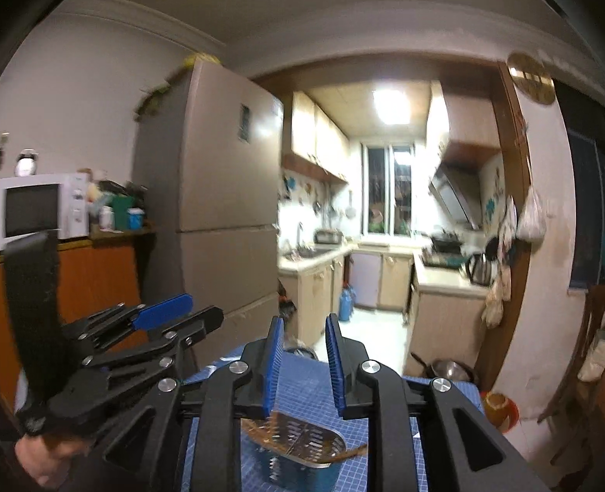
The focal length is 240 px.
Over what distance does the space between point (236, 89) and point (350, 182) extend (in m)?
2.64

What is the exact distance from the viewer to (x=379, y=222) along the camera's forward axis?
130.49 inches

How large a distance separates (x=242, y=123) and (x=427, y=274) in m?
1.47

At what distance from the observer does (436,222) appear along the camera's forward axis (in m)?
2.82

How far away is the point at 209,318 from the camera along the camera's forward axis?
6.23 inches

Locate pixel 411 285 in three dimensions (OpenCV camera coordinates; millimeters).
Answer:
(1239, 432, 2489)

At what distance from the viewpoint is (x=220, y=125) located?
2.646 ft

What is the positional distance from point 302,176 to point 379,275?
59.79 inches

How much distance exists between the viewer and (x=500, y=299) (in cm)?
90.0

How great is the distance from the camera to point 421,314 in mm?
1281

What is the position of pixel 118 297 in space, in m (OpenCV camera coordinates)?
(-0.719, 0.189, 0.712)

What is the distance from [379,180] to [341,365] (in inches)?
136.85

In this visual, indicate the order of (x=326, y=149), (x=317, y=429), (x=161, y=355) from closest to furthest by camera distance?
1. (x=161, y=355)
2. (x=317, y=429)
3. (x=326, y=149)

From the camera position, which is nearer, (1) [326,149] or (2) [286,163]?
(2) [286,163]

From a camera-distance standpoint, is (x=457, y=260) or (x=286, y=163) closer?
(x=457, y=260)

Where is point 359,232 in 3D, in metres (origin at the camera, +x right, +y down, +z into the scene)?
(0.811, -0.191, 3.332)

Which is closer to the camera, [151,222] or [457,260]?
[151,222]

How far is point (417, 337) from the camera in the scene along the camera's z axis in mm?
1303

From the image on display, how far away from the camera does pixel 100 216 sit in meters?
0.63

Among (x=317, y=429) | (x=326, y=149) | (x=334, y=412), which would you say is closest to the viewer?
(x=317, y=429)

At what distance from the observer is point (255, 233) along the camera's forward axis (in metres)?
1.06

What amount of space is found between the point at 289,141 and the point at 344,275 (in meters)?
1.81

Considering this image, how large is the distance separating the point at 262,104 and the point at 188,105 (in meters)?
0.42
